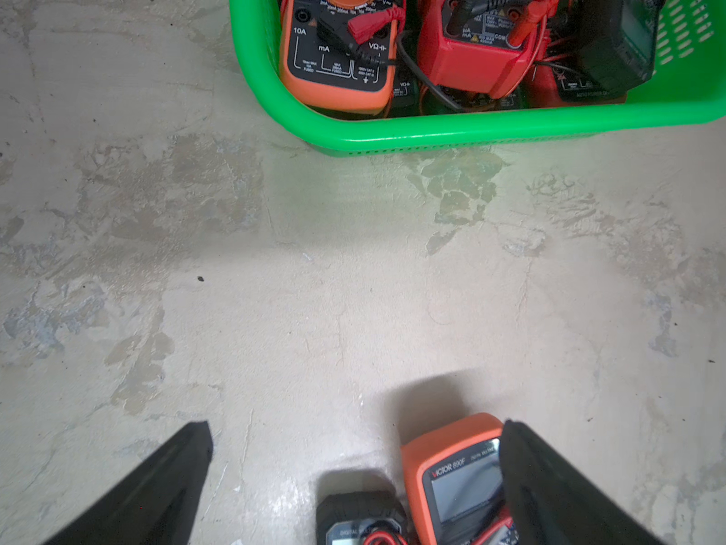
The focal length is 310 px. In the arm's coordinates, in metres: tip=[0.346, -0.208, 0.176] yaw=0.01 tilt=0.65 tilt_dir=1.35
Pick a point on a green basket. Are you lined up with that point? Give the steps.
Green basket: at (702, 82)
Where the gripper would land if lowered vertically: (327, 365)
Offset right in the picture ≈ 0.287 m
Offset up in the picture ≈ 0.203 m
Picture right, in the arm's axes = (cos(yaw), sin(yaw)) = (cos(0.01), sin(0.01)) = (1.000, 0.010)
Picture up, in the arm's axes = (-sin(yaw), cos(yaw)) = (-0.010, 1.000)
Move = offset right × picture right + offset up × picture up = 0.287 × (1.000, 0.010) + 0.203 × (-0.010, 1.000) = (0.285, 0.206) m
Goal = tip + move = (0.346, -0.208) + (0.285, 0.206) = (0.631, -0.002) m
Length of the move = √(0.285² + 0.206²) = 0.352 m
Lined up (within 0.02 m)? 0.352 ≥ 0.02, so no
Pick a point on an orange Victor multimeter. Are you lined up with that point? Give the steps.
Orange Victor multimeter: at (336, 80)
Where the gripper would land if lowered vertically: (327, 365)
Offset right in the picture ≈ -0.002 m
Offset up in the picture ≈ 0.167 m
Picture right, in the arm's axes = (cos(yaw), sin(yaw)) = (cos(0.01), sin(0.01)) = (1.000, 0.010)
Picture up, in the arm's axes = (-sin(yaw), cos(yaw)) = (-0.010, 1.000)
Move = offset right × picture right + offset up × picture up = -0.002 × (1.000, 0.010) + 0.167 × (-0.010, 1.000) = (-0.004, 0.167) m
Goal = tip + move = (0.346, -0.208) + (-0.004, 0.167) = (0.342, -0.041) m
Length of the move = √((-0.004)² + 0.167²) = 0.167 m
Lined up (within 0.02 m)? 0.167 ≥ 0.02, so no
